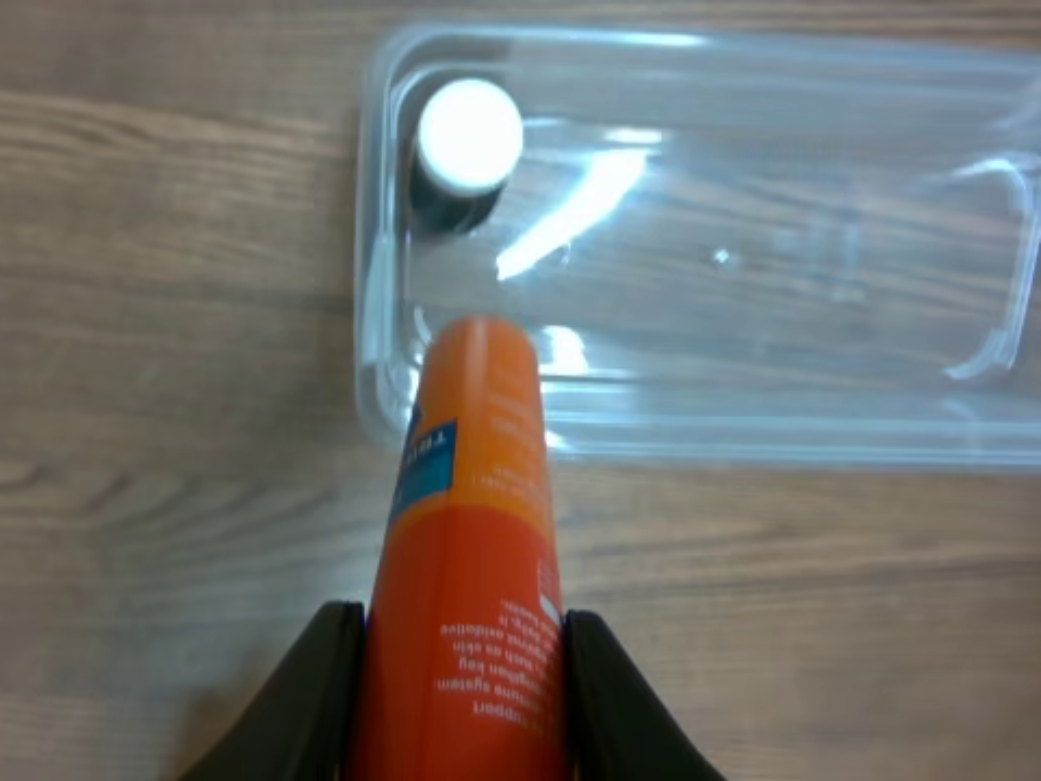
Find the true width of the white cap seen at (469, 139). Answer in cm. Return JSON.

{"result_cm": 2.9}

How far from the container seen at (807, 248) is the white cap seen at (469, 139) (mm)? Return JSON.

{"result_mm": 203}

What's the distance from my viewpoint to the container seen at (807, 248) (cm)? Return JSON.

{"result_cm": 32.2}

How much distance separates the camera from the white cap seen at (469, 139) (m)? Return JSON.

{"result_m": 0.194}

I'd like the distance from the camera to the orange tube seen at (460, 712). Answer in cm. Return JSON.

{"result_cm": 6.8}

